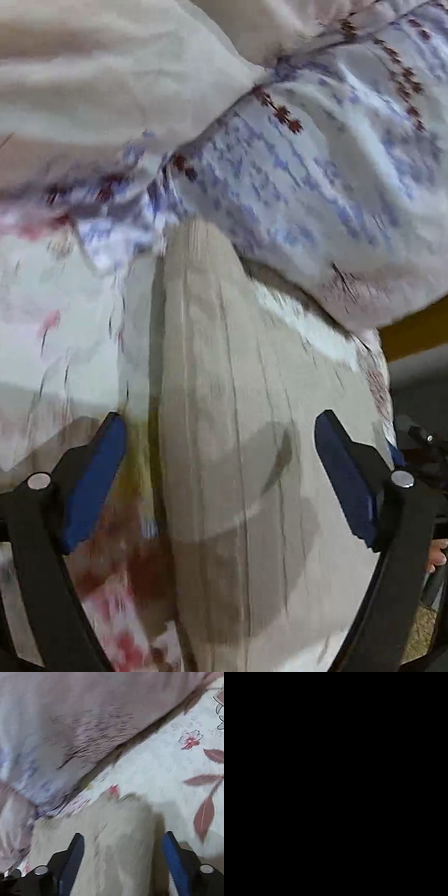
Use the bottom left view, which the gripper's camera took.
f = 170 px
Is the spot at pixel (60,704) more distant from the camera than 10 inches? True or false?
False.

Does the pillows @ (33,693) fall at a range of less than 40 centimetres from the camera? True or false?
True.

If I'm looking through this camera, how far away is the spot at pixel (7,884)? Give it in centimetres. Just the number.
6.8

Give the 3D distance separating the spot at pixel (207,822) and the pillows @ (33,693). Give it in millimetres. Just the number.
215

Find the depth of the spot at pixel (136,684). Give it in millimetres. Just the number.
159

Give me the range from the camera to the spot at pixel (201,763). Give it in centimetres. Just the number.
14.8

